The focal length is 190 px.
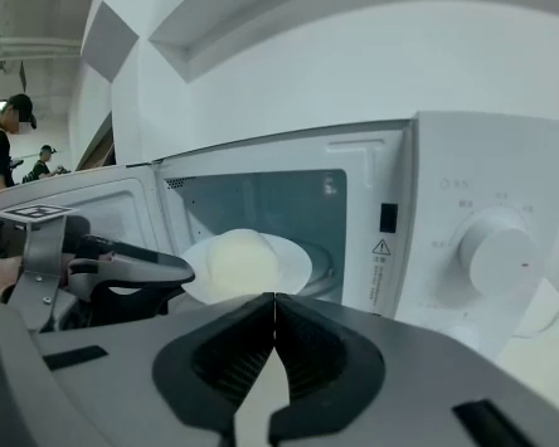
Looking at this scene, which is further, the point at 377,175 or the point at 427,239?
the point at 377,175

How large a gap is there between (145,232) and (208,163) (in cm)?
16.9

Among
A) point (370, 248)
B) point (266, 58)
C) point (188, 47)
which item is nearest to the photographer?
point (370, 248)

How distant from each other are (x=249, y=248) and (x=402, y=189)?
14.9cm

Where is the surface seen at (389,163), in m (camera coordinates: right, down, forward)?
(0.075, -0.039, 0.113)

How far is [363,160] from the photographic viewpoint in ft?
0.40

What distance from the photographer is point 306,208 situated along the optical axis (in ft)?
1.45

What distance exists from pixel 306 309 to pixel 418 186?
0.08 m

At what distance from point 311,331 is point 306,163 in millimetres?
116

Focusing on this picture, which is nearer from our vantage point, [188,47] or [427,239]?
[427,239]

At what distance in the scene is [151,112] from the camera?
0.49 metres

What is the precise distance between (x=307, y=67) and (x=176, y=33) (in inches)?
19.73

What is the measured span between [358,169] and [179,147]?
0.67 metres

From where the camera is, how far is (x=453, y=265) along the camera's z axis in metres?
0.09

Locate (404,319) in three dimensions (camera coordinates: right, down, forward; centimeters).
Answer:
(8.7, 7.0, 11.5)

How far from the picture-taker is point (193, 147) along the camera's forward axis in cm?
63.6

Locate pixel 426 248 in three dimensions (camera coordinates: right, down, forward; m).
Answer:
(0.083, 0.017, 0.093)

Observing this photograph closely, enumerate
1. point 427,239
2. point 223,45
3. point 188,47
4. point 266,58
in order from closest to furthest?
point 427,239
point 266,58
point 223,45
point 188,47

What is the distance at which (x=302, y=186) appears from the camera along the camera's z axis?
43.1 centimetres

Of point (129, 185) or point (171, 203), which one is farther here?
point (171, 203)

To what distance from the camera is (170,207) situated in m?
0.29

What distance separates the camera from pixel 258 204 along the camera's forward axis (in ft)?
1.63

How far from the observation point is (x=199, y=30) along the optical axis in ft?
1.38
